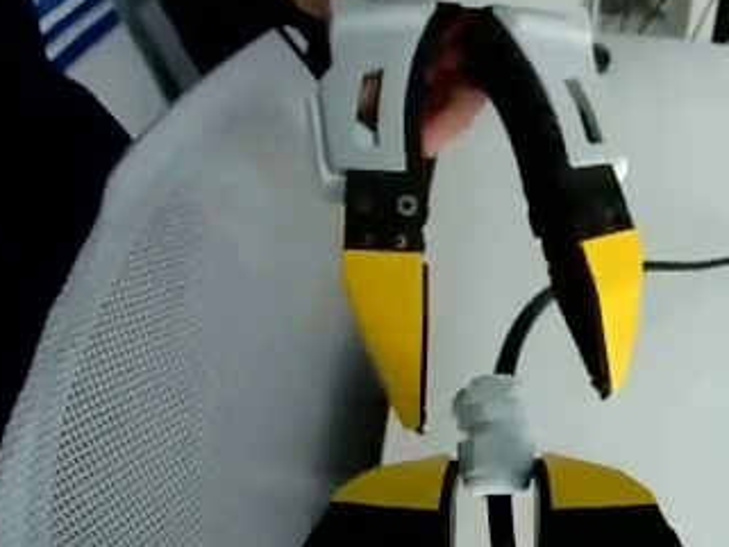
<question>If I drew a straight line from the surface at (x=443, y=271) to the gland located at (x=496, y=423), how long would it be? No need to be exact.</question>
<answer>223 mm</answer>
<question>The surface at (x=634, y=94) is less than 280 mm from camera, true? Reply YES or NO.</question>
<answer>NO</answer>
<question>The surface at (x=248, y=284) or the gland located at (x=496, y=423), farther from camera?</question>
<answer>The surface at (x=248, y=284)</answer>
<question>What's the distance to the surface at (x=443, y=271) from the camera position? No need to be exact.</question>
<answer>331 mm</answer>
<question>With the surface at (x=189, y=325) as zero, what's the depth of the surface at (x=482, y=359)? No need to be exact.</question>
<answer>40 mm</answer>
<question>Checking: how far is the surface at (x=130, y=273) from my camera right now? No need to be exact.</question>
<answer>224 mm</answer>
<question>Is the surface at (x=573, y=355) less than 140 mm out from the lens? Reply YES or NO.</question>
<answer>NO</answer>
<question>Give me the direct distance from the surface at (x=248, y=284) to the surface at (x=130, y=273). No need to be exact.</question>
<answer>75 mm</answer>
